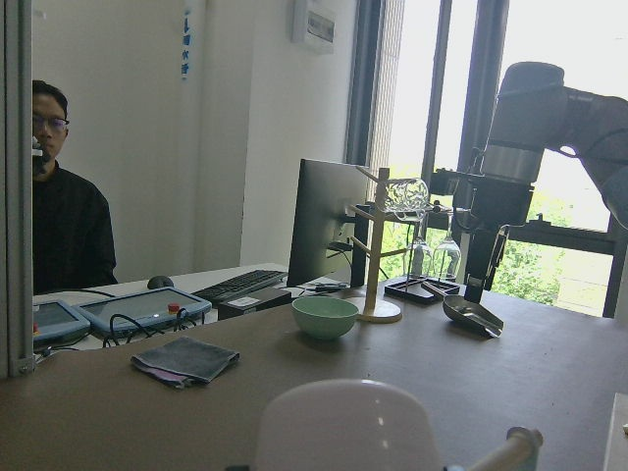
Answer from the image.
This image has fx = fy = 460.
I'm wondering how far the point at 226,214 is from the point at 205,52. Give it in meters. A rough figure will do. Digits only.

0.9

How far away does the point at 226,214 sit from the point where this was shot, in meters? A rough figure will do. Digits only.

2.6

Is the distance from the camera to the point at 191,150 smaller than the distance from the camera to the point at 359,109? (yes/no)

Yes.

